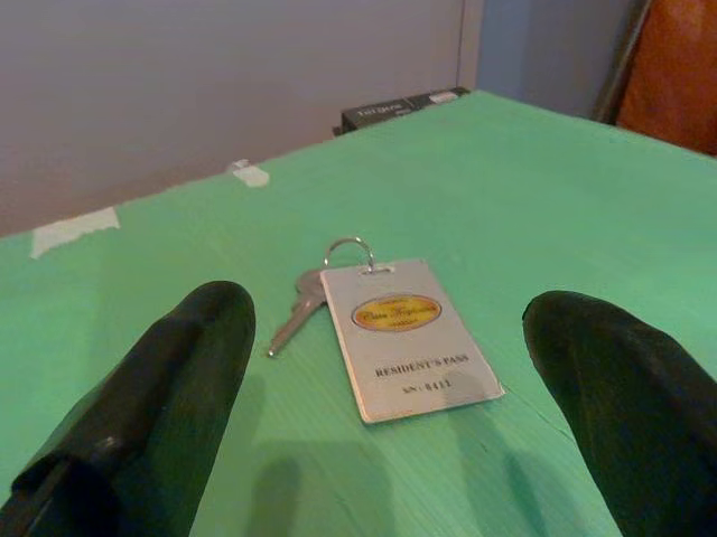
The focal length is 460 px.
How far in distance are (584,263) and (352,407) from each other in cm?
14.3

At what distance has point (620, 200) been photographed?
10.89 inches

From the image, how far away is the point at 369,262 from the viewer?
24.1 centimetres

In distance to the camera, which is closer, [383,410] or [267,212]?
[383,410]

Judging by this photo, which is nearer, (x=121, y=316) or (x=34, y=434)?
(x=34, y=434)

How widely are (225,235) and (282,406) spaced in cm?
12.9

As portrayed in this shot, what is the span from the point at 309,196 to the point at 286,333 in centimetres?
12.5

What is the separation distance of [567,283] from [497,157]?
0.140 meters

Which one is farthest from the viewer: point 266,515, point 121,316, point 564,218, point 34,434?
point 564,218

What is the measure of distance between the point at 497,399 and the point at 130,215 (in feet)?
0.806

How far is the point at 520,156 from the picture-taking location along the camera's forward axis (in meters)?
0.330

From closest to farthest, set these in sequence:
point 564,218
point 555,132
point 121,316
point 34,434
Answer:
point 34,434, point 121,316, point 564,218, point 555,132

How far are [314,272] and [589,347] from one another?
0.553 ft

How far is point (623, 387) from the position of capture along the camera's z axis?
71 millimetres

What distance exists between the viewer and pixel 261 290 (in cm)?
22.6

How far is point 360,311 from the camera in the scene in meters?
0.210

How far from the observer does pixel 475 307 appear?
0.699 feet

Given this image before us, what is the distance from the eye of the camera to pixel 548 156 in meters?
0.327

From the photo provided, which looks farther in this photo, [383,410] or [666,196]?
[666,196]

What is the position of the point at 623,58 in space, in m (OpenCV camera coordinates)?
(0.489, -0.397, 0.854)

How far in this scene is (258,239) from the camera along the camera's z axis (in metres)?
0.261

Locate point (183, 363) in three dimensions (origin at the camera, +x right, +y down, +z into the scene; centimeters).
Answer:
(-2.7, 1.4, 6.9)

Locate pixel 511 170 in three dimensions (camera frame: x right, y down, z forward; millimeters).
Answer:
(102, -68, 314)
